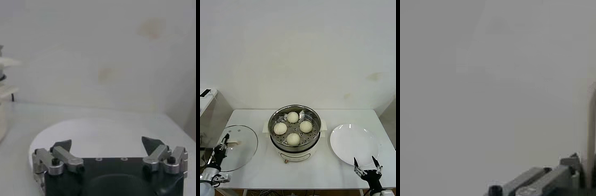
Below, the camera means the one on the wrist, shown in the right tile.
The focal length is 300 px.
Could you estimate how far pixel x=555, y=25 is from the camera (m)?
Around 0.571 metres.
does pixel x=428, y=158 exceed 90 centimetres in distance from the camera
No.
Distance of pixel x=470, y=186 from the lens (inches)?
Around 25.3 inches.
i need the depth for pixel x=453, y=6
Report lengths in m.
Around 0.616 metres.
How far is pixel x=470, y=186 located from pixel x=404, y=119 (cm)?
Around 18.9 centimetres.
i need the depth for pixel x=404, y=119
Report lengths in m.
Around 0.662 metres.
